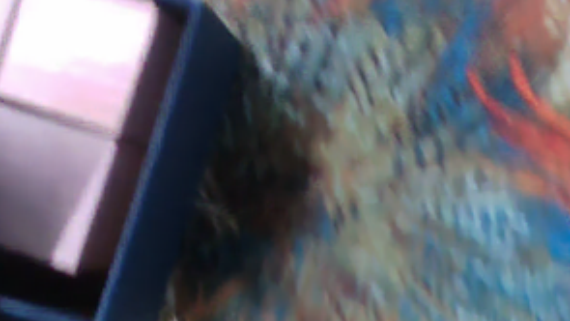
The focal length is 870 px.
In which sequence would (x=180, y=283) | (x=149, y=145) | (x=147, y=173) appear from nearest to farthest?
(x=147, y=173) < (x=149, y=145) < (x=180, y=283)

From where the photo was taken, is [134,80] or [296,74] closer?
[134,80]

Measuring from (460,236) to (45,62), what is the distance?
206 mm

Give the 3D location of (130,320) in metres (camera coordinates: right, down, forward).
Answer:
(-0.070, 0.072, 0.402)

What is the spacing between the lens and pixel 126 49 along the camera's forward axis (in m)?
0.396

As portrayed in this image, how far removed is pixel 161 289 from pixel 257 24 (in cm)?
14.1

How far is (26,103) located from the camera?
401mm

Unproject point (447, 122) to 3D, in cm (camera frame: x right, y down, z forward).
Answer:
(8.0, -1.9, 42.5)

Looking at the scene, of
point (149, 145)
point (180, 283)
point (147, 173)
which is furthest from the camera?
point (180, 283)

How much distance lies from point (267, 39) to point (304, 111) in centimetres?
4.1

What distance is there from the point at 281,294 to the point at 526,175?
134 millimetres

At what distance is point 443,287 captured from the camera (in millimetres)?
415

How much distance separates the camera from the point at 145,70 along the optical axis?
397mm

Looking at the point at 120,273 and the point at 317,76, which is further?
the point at 317,76

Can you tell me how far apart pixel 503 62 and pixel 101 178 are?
197 mm

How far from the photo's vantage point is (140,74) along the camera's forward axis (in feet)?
1.294

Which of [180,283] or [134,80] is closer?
[134,80]

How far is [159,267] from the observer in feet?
1.382

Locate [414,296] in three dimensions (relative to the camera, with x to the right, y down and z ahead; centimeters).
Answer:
(6.3, 6.6, 41.7)

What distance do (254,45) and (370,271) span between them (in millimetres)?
128

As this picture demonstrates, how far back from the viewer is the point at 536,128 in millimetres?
417

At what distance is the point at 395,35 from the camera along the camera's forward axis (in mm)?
436

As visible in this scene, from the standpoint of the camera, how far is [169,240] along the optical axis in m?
0.422
